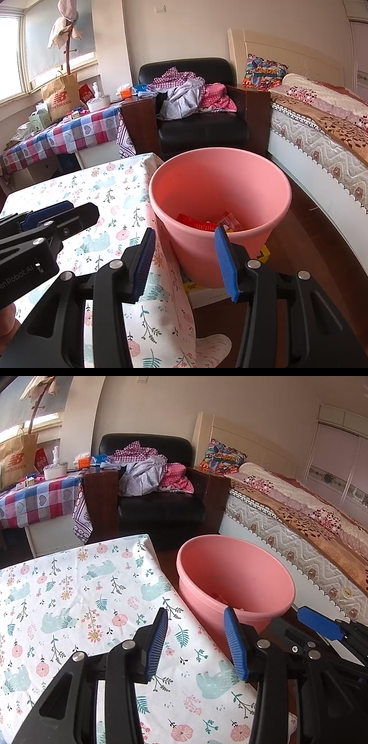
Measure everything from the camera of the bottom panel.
the pink plastic bin seen at (235, 580) depth (from camera): 42.3cm
distance from camera to the floral cloth seen at (57, 602): 21.7cm
viewer distance to the black armchair seen at (158, 500): 98.6cm
the bed seen at (325, 532) range from camera: 71.1cm
